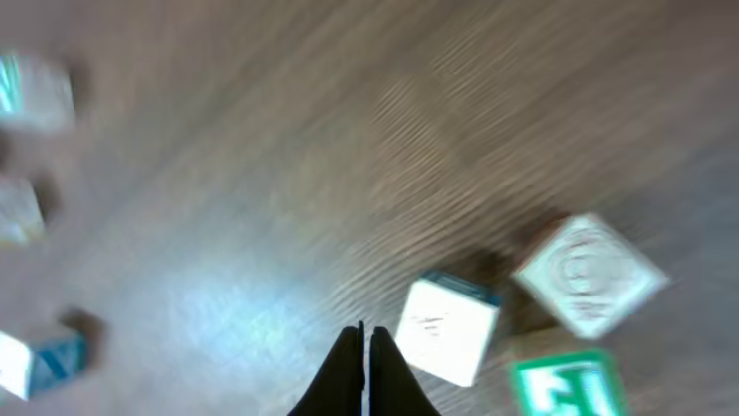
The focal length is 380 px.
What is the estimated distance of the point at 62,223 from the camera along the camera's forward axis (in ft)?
0.799

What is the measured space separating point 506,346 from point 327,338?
81mm

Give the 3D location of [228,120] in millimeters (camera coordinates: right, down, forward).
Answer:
(-75, -47, 202)

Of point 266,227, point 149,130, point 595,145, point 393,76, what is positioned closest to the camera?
point 595,145

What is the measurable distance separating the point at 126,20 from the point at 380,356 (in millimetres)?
260

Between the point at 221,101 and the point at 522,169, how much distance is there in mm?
158

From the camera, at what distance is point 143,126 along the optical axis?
22.2cm

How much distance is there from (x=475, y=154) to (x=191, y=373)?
0.190 m

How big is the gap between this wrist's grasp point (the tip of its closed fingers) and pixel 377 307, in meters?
0.079

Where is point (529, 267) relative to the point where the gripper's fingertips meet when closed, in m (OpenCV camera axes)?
(0.055, -0.015, 0.029)

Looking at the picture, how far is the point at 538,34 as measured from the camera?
0.500 ft

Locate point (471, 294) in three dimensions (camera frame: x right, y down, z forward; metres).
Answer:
(0.039, 0.032, 0.137)

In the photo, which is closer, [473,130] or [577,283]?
[577,283]

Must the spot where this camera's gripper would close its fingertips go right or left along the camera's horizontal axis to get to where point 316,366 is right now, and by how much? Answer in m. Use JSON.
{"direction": "left", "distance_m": 0.024}

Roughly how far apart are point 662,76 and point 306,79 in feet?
0.489

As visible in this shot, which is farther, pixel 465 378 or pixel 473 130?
pixel 473 130

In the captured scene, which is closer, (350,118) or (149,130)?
(350,118)

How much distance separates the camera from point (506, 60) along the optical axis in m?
0.156

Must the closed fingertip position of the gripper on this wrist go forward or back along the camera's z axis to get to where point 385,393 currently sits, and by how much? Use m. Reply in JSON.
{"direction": "back", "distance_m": 0.033}

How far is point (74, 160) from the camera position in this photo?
24.1 centimetres

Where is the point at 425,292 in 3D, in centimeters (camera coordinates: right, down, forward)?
(2.1, 3.1, 13.5)

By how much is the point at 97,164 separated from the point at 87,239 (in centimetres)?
4.8

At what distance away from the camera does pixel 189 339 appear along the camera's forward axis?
20.8cm

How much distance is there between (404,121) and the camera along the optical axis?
17.0cm

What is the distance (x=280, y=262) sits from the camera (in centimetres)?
19.0

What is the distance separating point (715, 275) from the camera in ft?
0.433

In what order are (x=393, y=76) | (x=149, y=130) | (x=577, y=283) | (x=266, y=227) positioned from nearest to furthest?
(x=577, y=283) → (x=393, y=76) → (x=266, y=227) → (x=149, y=130)
